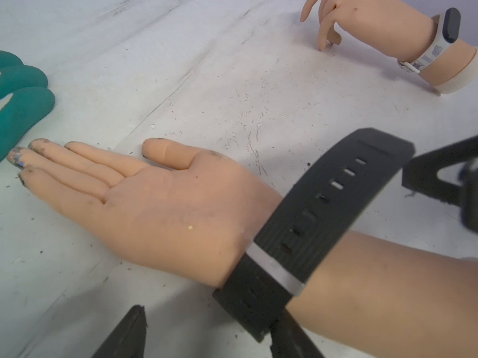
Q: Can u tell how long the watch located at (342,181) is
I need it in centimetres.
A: 8.8 centimetres.
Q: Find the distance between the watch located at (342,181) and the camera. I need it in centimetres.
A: 8.1 centimetres.
